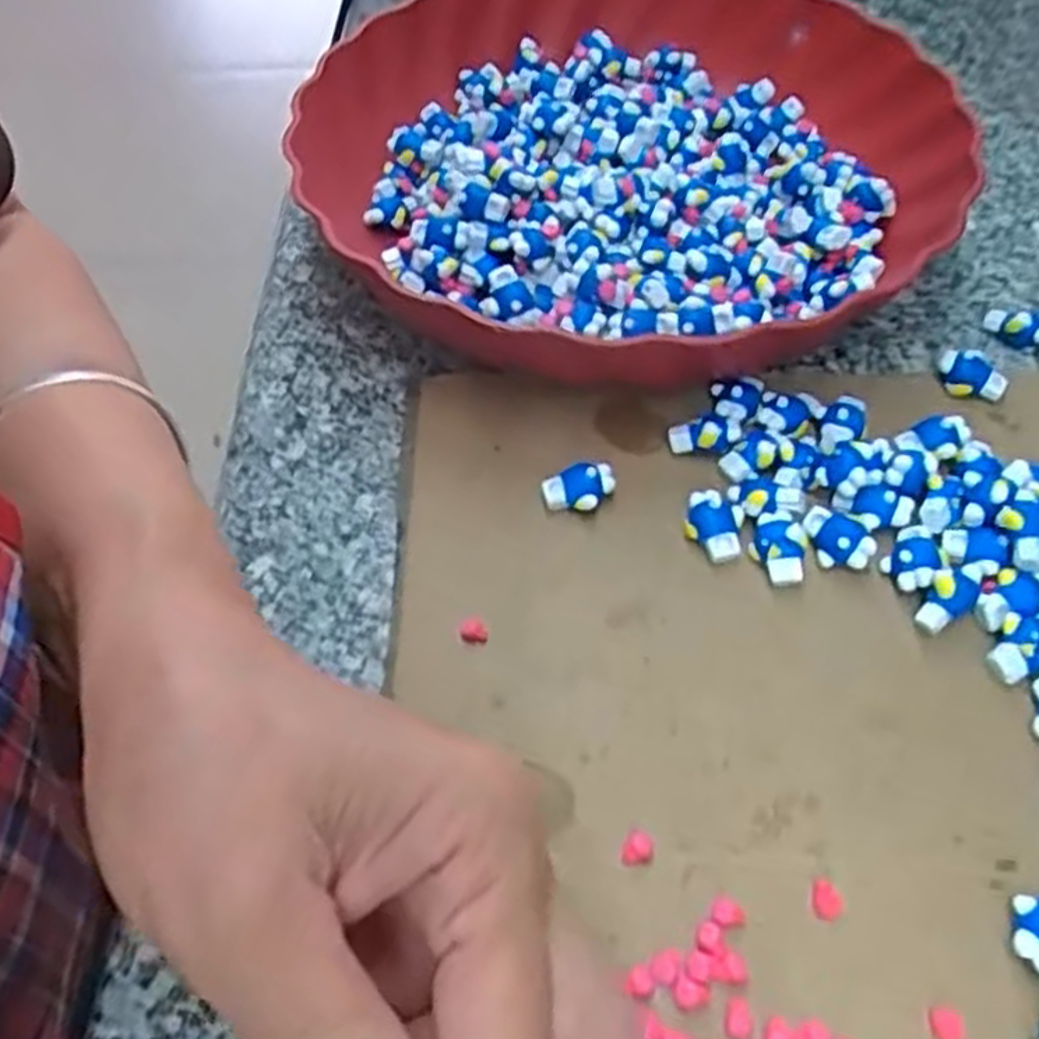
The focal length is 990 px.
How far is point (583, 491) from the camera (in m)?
0.30
